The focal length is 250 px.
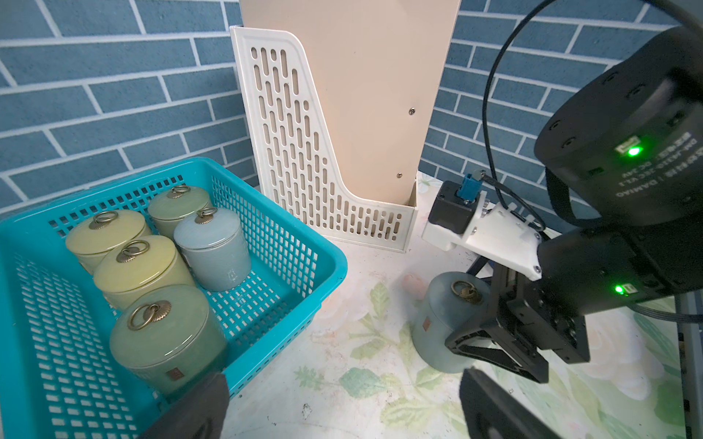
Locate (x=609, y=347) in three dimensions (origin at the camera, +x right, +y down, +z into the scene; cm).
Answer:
(35.5, 14.1, 32.7)

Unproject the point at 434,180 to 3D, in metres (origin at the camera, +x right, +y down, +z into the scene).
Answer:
(0.224, -0.124, 0.609)

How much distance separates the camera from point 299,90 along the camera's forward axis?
299 mm

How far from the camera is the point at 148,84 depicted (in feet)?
1.22

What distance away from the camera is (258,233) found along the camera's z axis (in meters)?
0.36

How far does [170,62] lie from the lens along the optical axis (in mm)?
376

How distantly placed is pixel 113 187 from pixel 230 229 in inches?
7.68

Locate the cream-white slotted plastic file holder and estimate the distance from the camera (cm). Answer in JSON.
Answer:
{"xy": [297, 152], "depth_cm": 35.4}

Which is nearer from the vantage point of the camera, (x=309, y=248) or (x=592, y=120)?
(x=592, y=120)

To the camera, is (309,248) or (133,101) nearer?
(309,248)

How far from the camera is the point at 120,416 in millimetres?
224

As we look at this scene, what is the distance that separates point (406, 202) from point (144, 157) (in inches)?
17.41

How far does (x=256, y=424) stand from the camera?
9.83 inches

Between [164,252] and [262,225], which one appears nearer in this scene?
[164,252]

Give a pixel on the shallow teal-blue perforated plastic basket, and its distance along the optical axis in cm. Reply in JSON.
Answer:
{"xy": [266, 228], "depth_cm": 34.5}

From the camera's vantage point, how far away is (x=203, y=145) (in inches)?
18.33

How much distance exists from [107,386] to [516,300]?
1.224 ft

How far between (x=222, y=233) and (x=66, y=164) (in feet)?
0.86

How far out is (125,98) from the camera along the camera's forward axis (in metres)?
0.36
